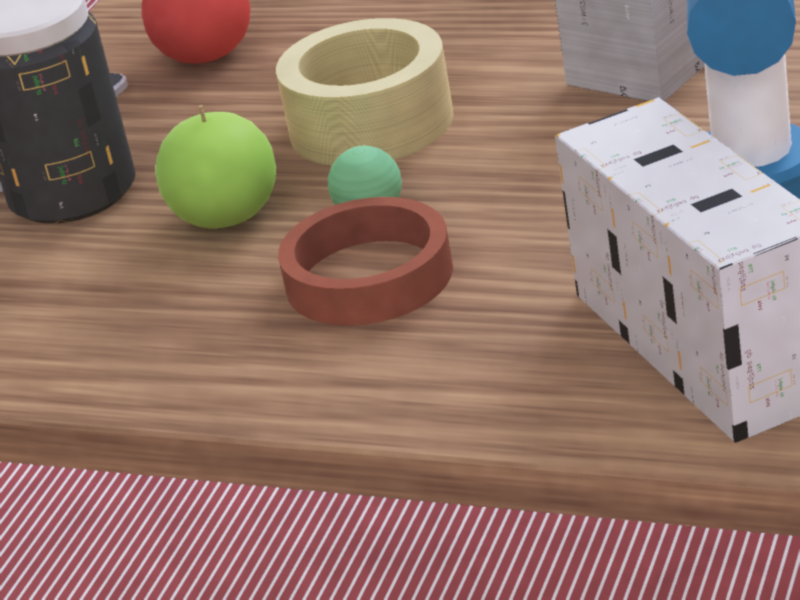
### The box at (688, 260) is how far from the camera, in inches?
38.6 inches

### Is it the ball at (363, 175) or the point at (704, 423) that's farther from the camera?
The ball at (363, 175)

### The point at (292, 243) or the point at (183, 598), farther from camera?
The point at (183, 598)

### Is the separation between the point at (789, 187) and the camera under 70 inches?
Yep

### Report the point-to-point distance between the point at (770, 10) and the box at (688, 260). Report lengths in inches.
7.0 inches

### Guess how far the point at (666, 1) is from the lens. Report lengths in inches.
50.1 inches

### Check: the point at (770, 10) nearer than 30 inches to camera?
Nope

